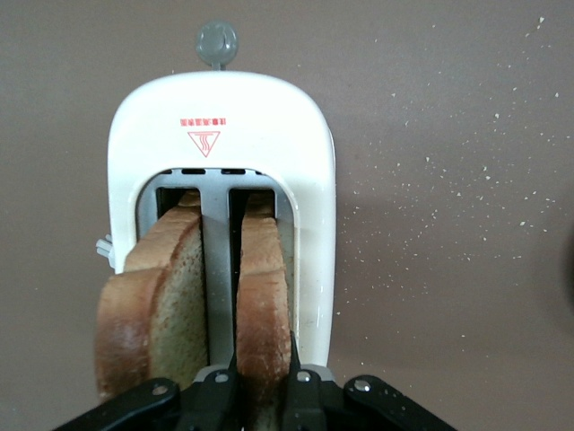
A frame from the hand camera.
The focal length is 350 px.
Q1. Need depth of the surface at (274,416) from the camera.
1: 58 mm 2: 118 mm
A1. 2

Q2. Camera distance of the surface at (189,22)?
1: 1489 mm 2: 3220 mm 3: 689 mm 4: 319 mm
A2. 4

Q3. Assess if the surface at (169,264) is at a larger distance from the camera than the surface at (54,80).
1: No 2: Yes
A3. 1

Q4. Tell me the distance from the viewpoint to the surface at (429,303).
1: 242 mm 2: 354 mm
A4. 2

Q5. The surface at (429,303) from the surface at (329,174), distance?
1: 430 mm 2: 236 mm
A5. 2

Q6. Depth of the surface at (329,174) from the viewer?
1: 50 mm 2: 183 mm 3: 26 mm 4: 95 mm
A6. 2

